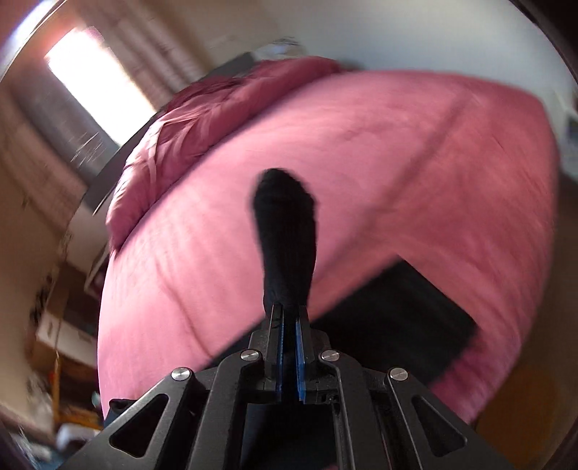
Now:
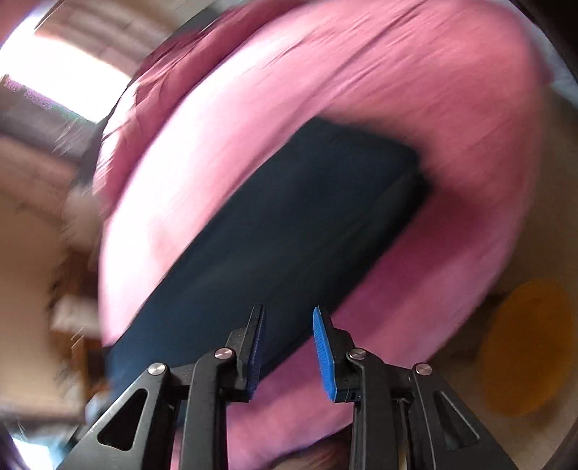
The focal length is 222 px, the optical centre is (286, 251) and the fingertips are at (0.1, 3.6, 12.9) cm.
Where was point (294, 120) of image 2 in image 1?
[367, 239]
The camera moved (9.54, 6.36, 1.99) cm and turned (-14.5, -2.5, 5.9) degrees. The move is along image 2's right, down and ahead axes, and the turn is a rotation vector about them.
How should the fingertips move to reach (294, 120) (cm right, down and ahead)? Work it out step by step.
Match in image 1: (367, 239)
Lens distortion: large, but it has little effect on this depth
Without the rotation = (367, 239) rotated by (14.5, 2.5, -5.9) degrees = (378, 170)
Shift in x = 378 - 294 = 84 px
Pixels from centre = 378 - 286 = 92 px
Depth = (focal length * move right - pixels from centre * move ahead) / shift = (222 * 9.54 - 92 * 1.99) / 84 = (2117.88 - 183.08) / 84 = 1934.8 / 84 = 23.0 cm
Right of the camera: about 1.0 cm
Down from the camera: about -15.6 cm
Offset = (right, down, depth) - fingertips = (1.0, -15.6, 23.0) - (0.1, 3.6, 12.9) = (0.9, -19.2, 10.1) cm
Would the fingertips close on that exact spot? no
